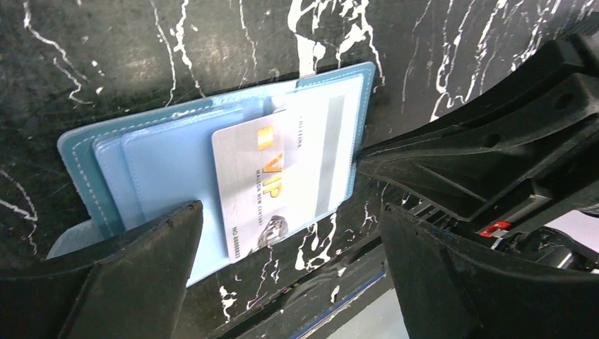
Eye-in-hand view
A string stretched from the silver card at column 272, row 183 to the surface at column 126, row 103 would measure 0.085 m.
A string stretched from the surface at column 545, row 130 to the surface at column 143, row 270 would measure 0.168 m.
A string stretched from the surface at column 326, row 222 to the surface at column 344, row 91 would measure 0.109 m.
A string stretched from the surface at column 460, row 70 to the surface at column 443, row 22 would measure 0.061 m.
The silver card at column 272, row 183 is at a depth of 0.174 m.
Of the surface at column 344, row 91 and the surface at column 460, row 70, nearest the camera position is the surface at column 344, row 91.
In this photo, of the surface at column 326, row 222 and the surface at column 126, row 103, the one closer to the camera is the surface at column 126, row 103.
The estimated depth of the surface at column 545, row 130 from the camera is 0.132 m.
